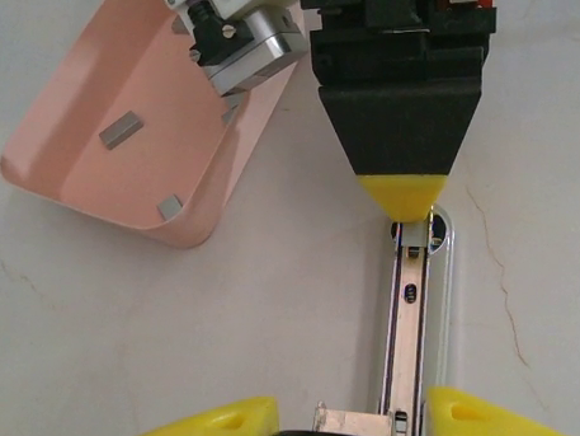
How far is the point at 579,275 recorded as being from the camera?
22.8 cm

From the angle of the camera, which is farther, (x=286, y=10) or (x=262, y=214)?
(x=262, y=214)

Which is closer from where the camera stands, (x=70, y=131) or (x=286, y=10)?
(x=286, y=10)

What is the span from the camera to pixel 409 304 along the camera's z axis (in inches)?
9.44

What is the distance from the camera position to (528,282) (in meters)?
0.233

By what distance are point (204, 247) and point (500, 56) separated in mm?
208

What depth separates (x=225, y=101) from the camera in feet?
1.074

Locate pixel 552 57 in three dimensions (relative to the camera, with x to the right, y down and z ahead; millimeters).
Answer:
(154, -94, 282)

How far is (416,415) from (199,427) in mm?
34

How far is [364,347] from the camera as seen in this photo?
0.242 m

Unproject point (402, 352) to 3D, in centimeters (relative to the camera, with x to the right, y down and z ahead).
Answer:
(5.4, 6.5, 23.4)

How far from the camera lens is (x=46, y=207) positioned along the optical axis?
1.097 feet

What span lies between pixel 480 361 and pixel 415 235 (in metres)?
0.066

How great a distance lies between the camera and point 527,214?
24.7 cm

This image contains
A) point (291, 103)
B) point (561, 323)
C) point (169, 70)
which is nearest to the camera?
point (561, 323)

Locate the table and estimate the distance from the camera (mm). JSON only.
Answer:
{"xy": [81, 348], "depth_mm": 284}

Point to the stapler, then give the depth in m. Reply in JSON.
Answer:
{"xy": [411, 310], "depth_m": 0.239}

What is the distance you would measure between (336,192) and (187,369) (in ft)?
0.407

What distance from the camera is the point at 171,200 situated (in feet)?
1.002
